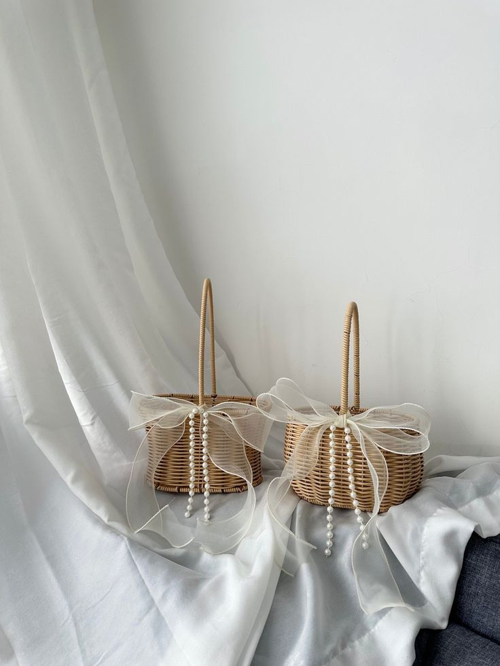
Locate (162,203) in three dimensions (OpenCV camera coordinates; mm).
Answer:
(-264, -390, 1670)

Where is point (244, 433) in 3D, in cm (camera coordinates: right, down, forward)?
(-1, 21, 119)

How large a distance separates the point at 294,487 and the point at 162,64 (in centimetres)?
122

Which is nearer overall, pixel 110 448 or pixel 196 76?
pixel 110 448

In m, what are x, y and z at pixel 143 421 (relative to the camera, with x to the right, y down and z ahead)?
(-0.23, 0.19, 1.20)

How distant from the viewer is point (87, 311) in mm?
1292

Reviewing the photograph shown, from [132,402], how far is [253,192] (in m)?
0.66

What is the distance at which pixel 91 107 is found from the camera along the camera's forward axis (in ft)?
4.90

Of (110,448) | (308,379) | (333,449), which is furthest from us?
(308,379)

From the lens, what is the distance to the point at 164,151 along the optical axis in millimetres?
1631

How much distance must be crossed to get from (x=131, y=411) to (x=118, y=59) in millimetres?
1081

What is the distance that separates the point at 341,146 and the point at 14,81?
0.75 meters

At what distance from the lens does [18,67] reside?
1.21m

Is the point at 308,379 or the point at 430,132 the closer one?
the point at 430,132

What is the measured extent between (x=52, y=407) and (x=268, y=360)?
62 cm

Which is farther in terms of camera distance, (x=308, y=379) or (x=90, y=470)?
(x=308, y=379)

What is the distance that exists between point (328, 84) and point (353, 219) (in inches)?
13.0

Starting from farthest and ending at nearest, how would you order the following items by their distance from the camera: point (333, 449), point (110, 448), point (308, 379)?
point (308, 379), point (110, 448), point (333, 449)

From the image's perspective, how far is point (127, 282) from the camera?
1.44m

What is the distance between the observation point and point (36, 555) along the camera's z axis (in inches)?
39.1

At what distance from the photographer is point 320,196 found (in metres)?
1.39

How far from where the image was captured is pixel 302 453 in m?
1.09

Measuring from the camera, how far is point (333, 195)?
1374 millimetres
